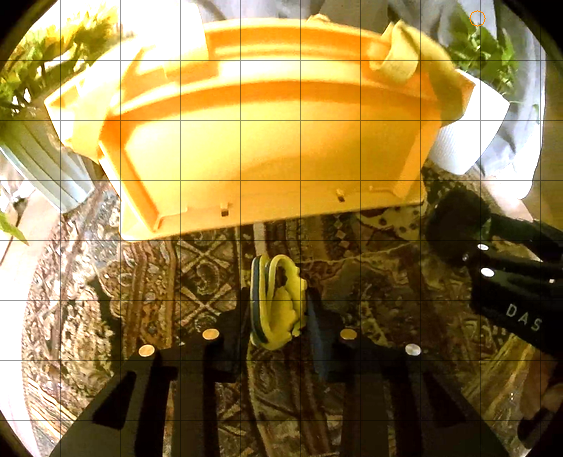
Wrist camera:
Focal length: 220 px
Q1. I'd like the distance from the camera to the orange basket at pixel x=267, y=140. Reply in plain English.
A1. About 5.0 inches from the camera.

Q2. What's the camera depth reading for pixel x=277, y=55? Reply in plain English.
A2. Close to 3.1 inches.

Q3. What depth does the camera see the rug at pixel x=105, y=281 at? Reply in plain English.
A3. About 5.3 inches from the camera.

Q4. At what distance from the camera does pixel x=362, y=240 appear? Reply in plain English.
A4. Looks like 6.6 inches.

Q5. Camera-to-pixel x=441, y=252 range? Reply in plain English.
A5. Close to 4.9 inches.

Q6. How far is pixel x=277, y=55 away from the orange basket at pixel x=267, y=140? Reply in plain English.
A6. About 2.2 inches apart.

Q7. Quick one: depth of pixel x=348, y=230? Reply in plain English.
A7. It's roughly 6.8 inches from the lens.

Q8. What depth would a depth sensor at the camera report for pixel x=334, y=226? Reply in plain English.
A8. 6.9 inches, roughly.

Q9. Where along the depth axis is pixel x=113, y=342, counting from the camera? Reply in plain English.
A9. 4.2 inches from the camera.

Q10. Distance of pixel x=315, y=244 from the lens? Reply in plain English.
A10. Estimated at 6.5 inches.

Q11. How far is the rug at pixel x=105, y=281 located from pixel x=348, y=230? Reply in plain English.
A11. I get 8.4 inches.

